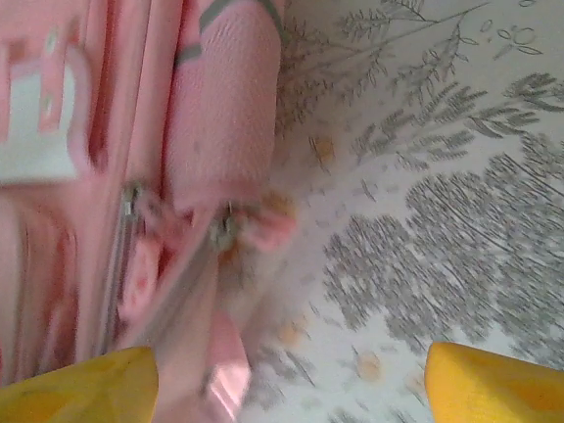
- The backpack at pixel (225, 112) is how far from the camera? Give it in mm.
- 152 mm
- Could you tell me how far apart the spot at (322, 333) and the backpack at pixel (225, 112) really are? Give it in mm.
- 125 mm
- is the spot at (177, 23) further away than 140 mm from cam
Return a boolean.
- true
